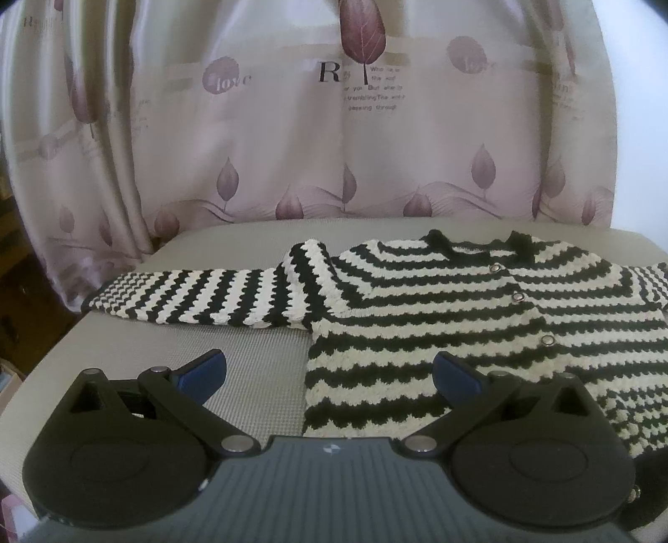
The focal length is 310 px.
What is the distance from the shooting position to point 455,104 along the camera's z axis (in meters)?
0.49

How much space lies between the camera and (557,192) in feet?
1.80

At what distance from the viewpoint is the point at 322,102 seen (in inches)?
19.38

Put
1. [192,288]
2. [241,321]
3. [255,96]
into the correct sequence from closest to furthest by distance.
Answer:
[241,321] → [192,288] → [255,96]

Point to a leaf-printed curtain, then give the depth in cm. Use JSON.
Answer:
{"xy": [334, 125], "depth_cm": 50.5}

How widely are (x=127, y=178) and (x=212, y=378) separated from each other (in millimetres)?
599

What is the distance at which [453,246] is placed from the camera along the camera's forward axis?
451 millimetres

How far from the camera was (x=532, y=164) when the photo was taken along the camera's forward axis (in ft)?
1.75

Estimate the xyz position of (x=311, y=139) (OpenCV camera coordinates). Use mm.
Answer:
(-40, -236, 527)

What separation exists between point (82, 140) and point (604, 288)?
92.3cm

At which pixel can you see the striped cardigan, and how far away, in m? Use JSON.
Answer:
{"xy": [460, 317], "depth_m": 0.299}

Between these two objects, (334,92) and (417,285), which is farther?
(334,92)

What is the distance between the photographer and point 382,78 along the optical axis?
43.9 centimetres

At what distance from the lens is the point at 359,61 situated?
0.41m

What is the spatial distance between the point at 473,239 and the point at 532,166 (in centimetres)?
24.0

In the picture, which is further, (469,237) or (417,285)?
(469,237)

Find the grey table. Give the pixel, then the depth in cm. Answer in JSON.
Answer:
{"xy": [259, 376], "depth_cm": 25.7}

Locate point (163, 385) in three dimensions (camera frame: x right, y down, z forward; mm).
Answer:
(-52, 34, 82)

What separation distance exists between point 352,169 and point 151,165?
386 mm

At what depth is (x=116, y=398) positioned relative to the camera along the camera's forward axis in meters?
0.07
